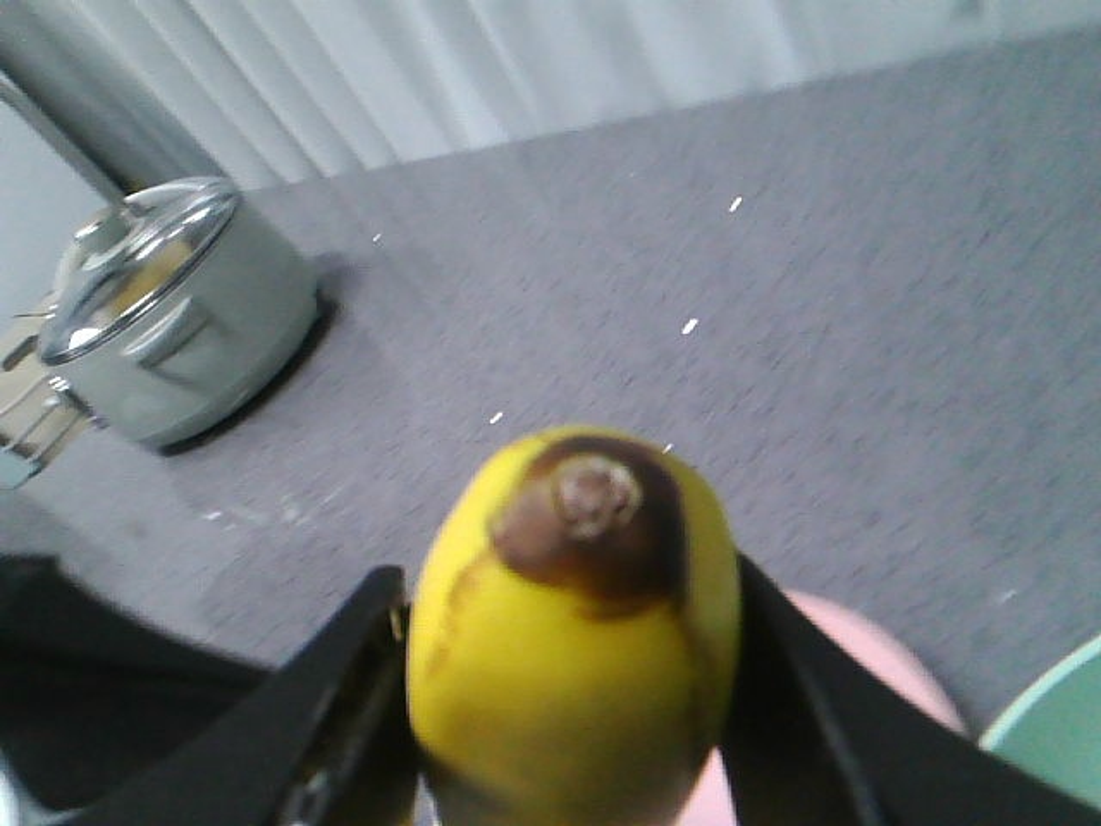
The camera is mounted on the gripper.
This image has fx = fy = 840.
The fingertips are 244mm off the countertop.
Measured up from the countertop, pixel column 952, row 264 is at 0mm.
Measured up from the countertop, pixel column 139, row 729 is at 202mm.
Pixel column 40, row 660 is 237mm above the countertop.
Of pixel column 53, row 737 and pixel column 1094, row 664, pixel column 53, row 737 is higher.
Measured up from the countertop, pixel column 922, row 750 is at 259mm.
